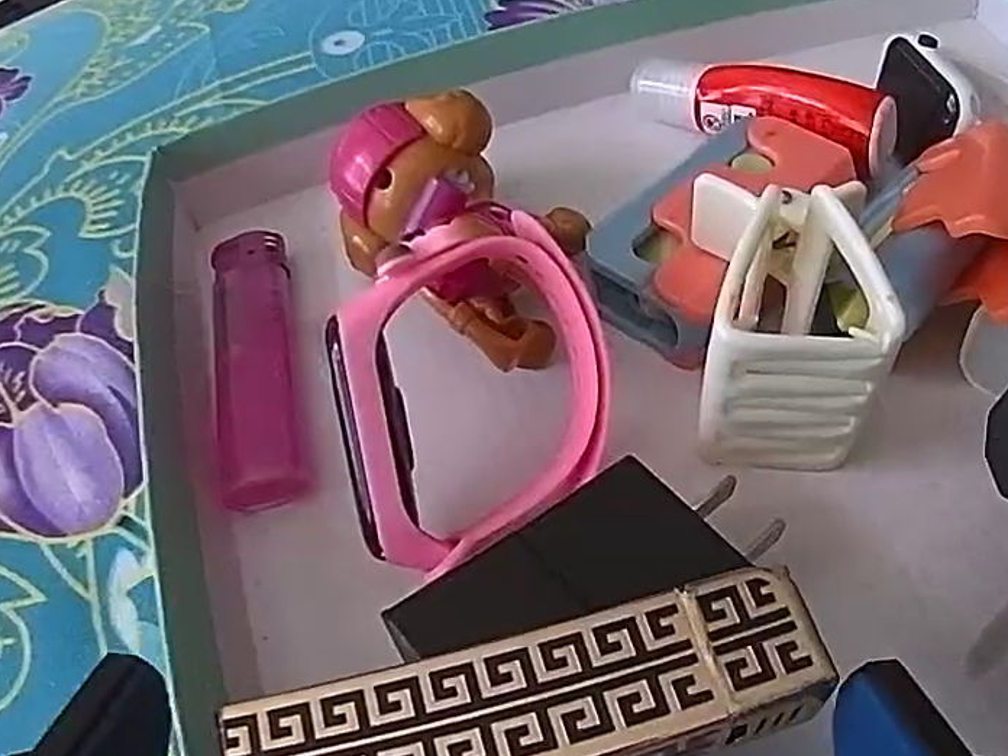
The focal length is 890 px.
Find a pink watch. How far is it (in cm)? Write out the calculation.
Position in the image: (377, 441)
Endpoints: (340, 419), (606, 364)
Size in the image = √((606 - 340)² + (419 - 364)²) = 272 px
Actual size ≈ 4.9 cm
Distance from the camera = focal length · actual size / size in the image = 890 · 4.9 / 272 = 16.0 cm
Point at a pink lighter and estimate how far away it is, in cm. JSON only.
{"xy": [257, 401], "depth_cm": 19.3}
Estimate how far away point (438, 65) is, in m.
0.237
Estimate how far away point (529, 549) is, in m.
0.140
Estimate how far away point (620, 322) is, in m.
0.197
